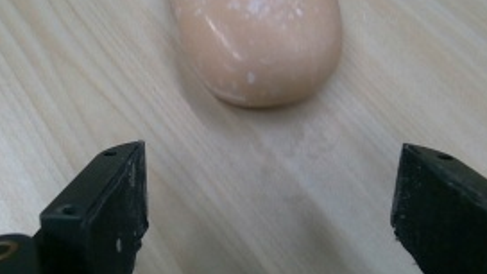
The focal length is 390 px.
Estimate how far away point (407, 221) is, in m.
0.09
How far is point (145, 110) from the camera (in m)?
0.14
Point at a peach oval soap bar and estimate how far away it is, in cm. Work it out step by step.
Pixel: (253, 8)
Opposite edges: (172, 15), (339, 15)
Apparent size = 339 − 172 = 167 px
Physical size ≈ 5.6 cm
Depth = focal length × physical size ÷ apparent size = 390 × 5.6 ÷ 167 = 13.1 cm
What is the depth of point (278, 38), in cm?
12.2
